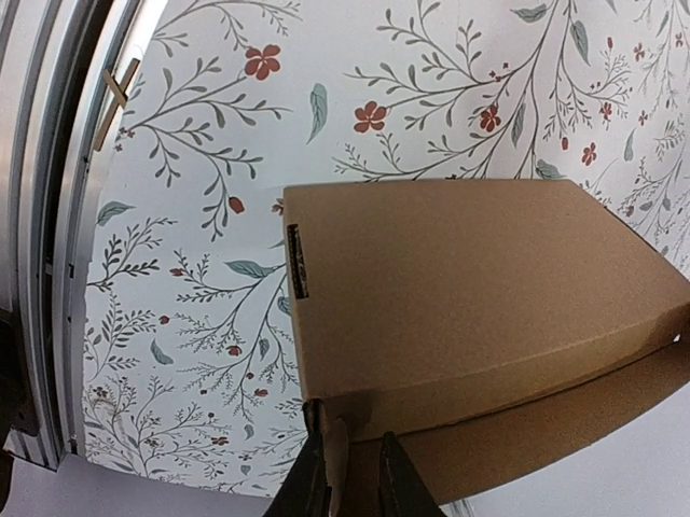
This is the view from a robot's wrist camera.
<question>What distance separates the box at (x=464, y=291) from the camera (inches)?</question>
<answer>4.9 inches</answer>
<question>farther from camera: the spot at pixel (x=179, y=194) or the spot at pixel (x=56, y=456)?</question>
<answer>the spot at pixel (x=56, y=456)</answer>
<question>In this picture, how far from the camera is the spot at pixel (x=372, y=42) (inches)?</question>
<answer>6.4 inches</answer>
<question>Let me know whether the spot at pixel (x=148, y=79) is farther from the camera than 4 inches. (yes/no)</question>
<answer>yes</answer>
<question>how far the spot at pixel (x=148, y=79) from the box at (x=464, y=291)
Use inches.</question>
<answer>6.9 inches</answer>
